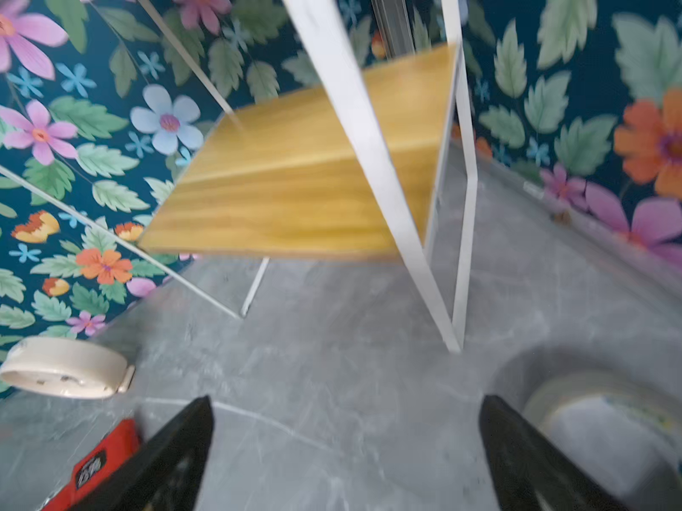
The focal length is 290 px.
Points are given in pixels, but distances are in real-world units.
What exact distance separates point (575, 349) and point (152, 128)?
1.807 ft

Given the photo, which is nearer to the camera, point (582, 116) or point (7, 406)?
point (582, 116)

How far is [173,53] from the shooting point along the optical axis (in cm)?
36.7

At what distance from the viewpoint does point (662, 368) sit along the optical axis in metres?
0.20

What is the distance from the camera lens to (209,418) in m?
0.09

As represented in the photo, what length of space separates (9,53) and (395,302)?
0.50 meters

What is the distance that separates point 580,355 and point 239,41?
505mm

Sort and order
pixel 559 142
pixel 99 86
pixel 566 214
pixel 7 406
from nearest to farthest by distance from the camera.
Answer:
1. pixel 559 142
2. pixel 566 214
3. pixel 99 86
4. pixel 7 406

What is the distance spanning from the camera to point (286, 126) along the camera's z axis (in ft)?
0.93

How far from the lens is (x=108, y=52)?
0.34 metres

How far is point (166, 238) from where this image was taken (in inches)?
10.68

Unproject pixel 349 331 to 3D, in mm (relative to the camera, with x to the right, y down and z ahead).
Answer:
(11, 80, 325)

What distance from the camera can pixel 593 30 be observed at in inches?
8.39

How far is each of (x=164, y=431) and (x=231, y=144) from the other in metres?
0.30

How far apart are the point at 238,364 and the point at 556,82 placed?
0.45 m

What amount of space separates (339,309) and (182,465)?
270 millimetres

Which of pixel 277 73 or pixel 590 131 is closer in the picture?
pixel 590 131

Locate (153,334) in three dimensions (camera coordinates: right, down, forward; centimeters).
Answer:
(-30.1, 11.9, 46.8)

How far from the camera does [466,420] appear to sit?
9.44 inches

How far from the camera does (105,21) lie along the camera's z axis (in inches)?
12.92

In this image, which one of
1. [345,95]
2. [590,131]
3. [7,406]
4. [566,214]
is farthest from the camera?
[7,406]

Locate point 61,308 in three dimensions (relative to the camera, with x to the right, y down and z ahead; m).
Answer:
(-0.499, 0.088, 0.523)

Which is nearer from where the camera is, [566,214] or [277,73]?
[566,214]
